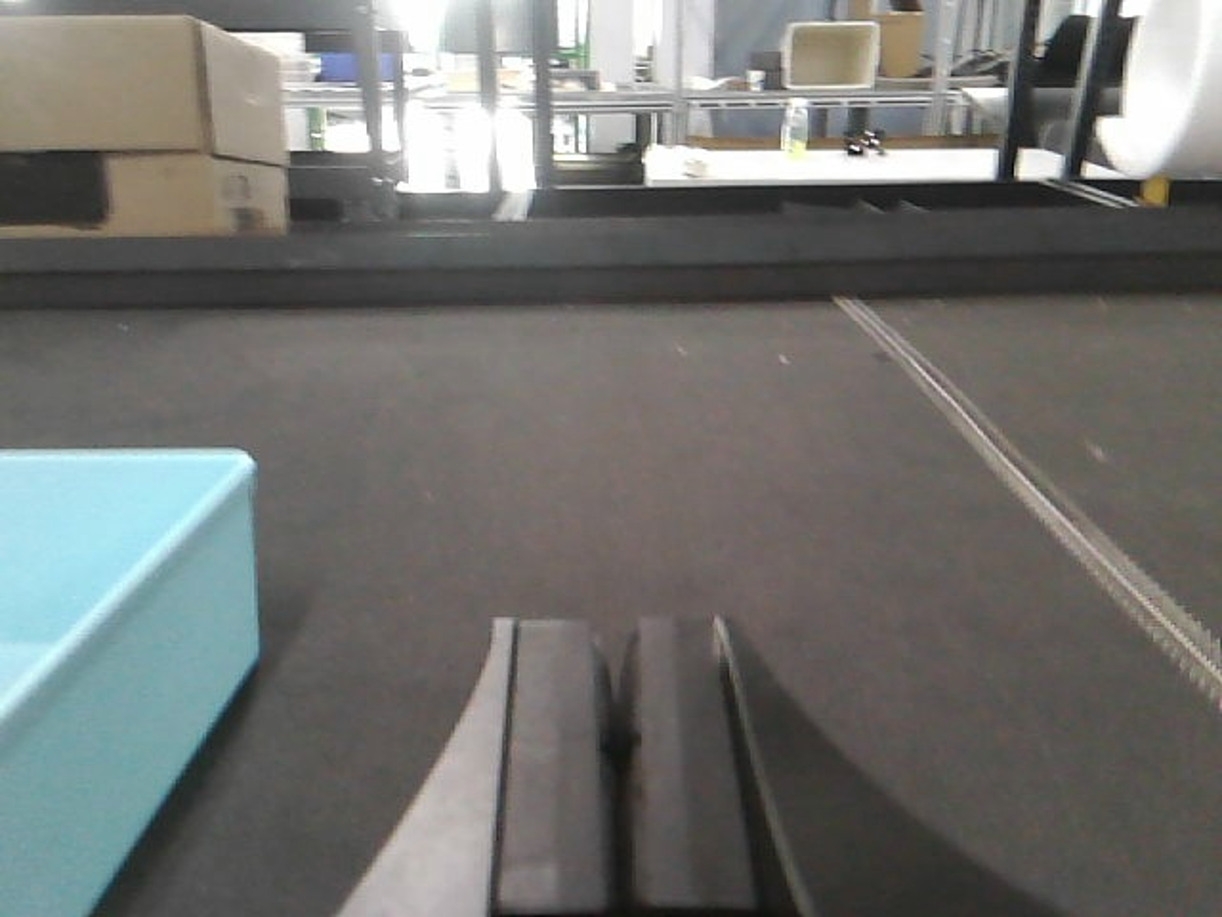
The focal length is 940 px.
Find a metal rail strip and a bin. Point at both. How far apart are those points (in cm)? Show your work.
Metal rail strip: at (1041, 505), depth ≈ 57.6 cm
Bin: at (96, 633), depth ≈ 30.5 cm
Difference in the image plane ≈ 42.6 cm
Depth difference = 57.6 - 30.5 = 27.1 cm
Total distance = sqrt(difference in the image plane^2 + depth difference^2) = sqrt(42.6^2 + 27.1^2) = 50.5 cm
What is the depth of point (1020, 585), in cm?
49.6
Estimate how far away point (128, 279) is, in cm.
99.4
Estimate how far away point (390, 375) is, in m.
0.81
